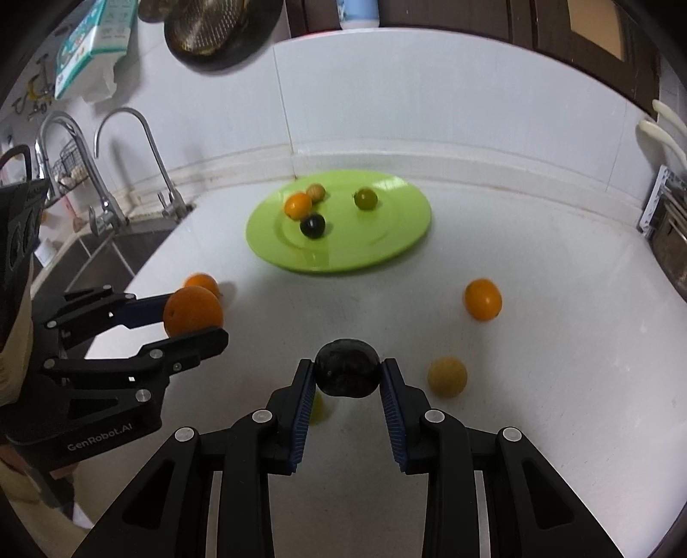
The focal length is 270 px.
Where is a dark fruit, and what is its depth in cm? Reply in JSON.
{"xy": [347, 372], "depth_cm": 10.9}
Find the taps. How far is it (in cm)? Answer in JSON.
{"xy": [151, 140], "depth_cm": 29.7}
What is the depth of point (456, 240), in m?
0.27
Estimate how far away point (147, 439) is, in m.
0.15
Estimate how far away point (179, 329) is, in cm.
12.9
